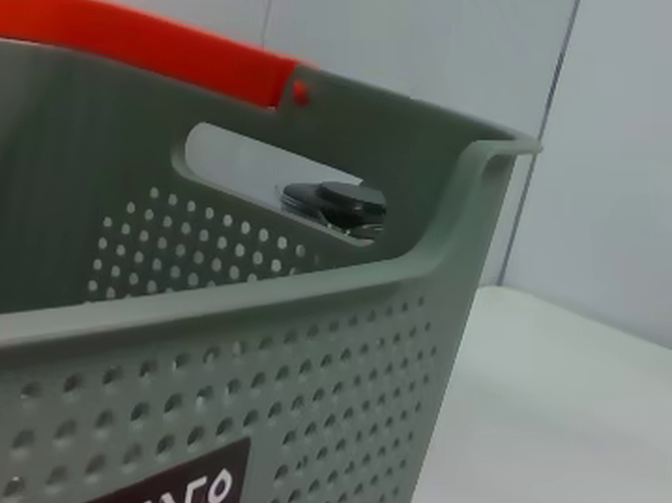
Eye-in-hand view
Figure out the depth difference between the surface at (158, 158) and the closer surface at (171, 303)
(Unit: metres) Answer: 0.263
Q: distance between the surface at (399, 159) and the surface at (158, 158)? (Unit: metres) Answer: 0.123
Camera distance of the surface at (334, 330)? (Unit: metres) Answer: 0.315
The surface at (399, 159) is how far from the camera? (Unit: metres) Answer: 0.443
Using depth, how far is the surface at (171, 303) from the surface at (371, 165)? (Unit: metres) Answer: 0.214
